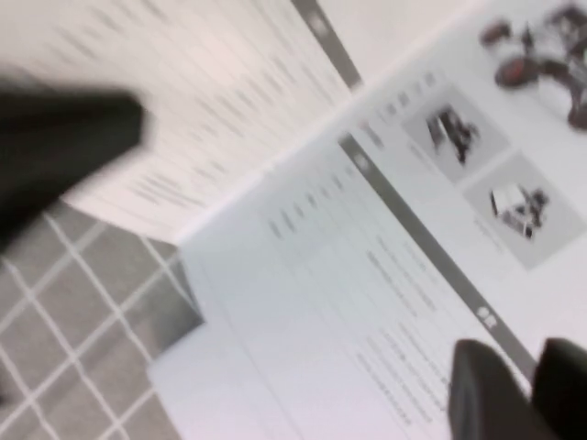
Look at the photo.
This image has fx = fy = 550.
1. nearer the camera? pixel (259, 187) or pixel (519, 112)
Use a full sentence.
When pixel (259, 187) and pixel (519, 112) are compared by distance to the camera, the closer is pixel (519, 112).
2. How far from the camera would you say pixel (518, 22) is? Use a full sentence.
Along the camera's viewing axis, pixel (518, 22) is 25.1 centimetres out.
3. how far away is the point near (413, 230) from the camera in this shot
Use a full sentence.
The camera sees the point near (413, 230) at a depth of 25.3 centimetres.
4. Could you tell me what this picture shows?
It shows printed white sheets with text, dark bands and small pictures lying on a grey surface with a grid of pale lines, with blurry dark shapes at the edges.
5. checking depth order, pixel (95, 246) or pixel (234, 322) nearer the camera? Use a full sentence.
Between pixel (95, 246) and pixel (234, 322), the one closer to the camera is pixel (234, 322).
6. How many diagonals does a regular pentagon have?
A regular pentagon has five diagonals.
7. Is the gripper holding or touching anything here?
Nothing that can be clearly seen.
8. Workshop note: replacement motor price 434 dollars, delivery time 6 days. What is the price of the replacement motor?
434 dollars
